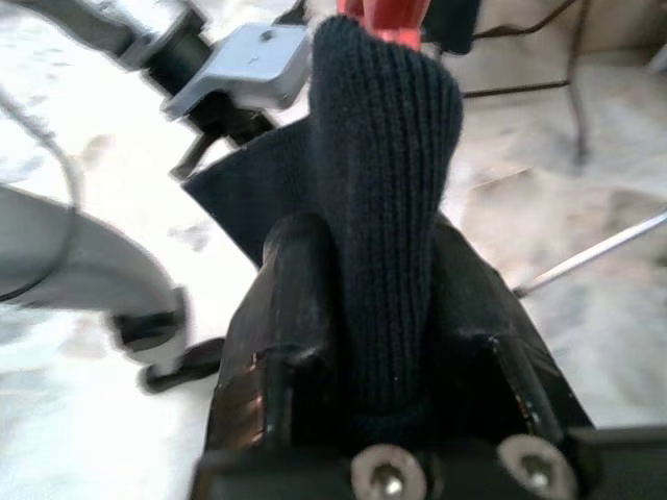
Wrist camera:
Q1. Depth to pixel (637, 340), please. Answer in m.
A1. 0.948m from the camera.

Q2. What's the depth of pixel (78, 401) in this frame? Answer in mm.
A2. Pixel (78, 401) sits about 836mm away.

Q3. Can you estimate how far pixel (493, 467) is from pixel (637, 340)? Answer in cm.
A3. My estimate is 112.8cm.

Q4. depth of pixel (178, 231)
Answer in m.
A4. 0.981m.

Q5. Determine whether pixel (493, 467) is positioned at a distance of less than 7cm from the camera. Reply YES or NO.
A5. YES.

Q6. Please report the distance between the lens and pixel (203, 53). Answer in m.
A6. Pixel (203, 53) sits about 0.263m away.

